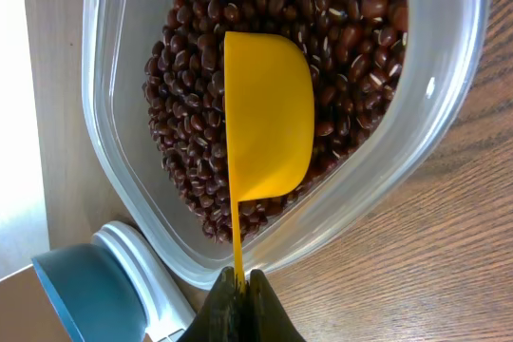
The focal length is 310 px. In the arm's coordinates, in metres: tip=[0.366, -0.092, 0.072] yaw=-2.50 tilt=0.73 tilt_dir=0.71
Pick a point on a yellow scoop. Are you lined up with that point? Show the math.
Yellow scoop: pixel (267, 77)
Where the gripper would land if it went straight down: (273, 260)
Offset right in the picture ≈ -0.018 m
Offset up in the picture ≈ 0.056 m
Picture right, in the arm's axes = (cos(yaw), sin(yaw)) = (cos(-2.50), sin(-2.50)) = (-0.801, -0.598)
Picture up, in the arm's axes = (-sin(yaw), cos(yaw)) = (0.598, -0.801)
Move = offset right · picture right + offset up · picture up = -0.018 · (-0.801, -0.598) + 0.056 · (0.598, -0.801) = (0.048, -0.034) m
Target = tip + move = (0.366, -0.092) + (0.048, -0.034) = (0.414, -0.126) m
Length of the move = √(0.048² + (-0.034)²) = 0.059 m
Lined up (within 0.02 m)? 0.059 ≥ 0.02, so no
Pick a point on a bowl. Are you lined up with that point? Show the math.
Bowl: pixel (122, 23)
Where the gripper would land if it went straight down: (273, 260)
Offset right in the picture ≈ -0.083 m
Offset up in the picture ≈ 0.071 m
Picture right, in the arm's axes = (cos(yaw), sin(yaw)) = (cos(-2.50), sin(-2.50)) = (-0.801, -0.598)
Picture up, in the arm's axes = (-sin(yaw), cos(yaw)) = (0.598, -0.801)
Move = offset right · picture right + offset up · picture up = -0.083 · (-0.801, -0.598) + 0.071 · (0.598, -0.801) = (0.109, -0.007) m
Target = tip + move = (0.366, -0.092) + (0.109, -0.007) = (0.475, -0.099) m
Length of the move = √(0.109² + (-0.007)²) = 0.109 m
Lined up (within 0.02 m)? 0.109 ≥ 0.02, so no
